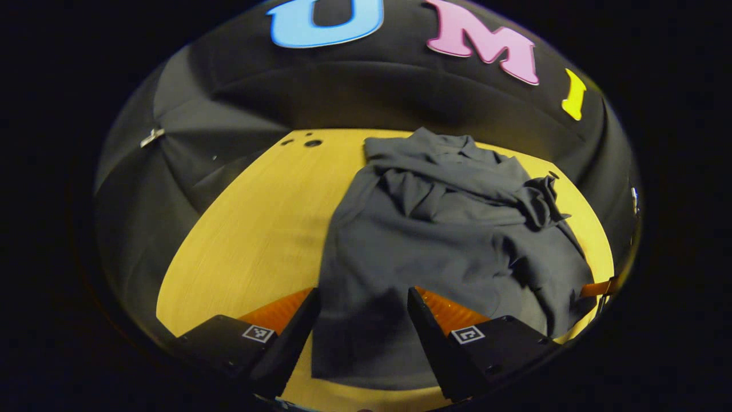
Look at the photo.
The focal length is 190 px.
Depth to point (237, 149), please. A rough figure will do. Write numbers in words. Fifty centimetres.
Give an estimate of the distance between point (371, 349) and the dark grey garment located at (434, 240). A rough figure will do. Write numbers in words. Sixteen centimetres.
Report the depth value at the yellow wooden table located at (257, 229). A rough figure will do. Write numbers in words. Twenty-five centimetres.
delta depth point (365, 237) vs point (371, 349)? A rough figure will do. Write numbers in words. Ten centimetres.
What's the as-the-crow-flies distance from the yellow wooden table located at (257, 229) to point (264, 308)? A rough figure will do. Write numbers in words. Twenty centimetres.
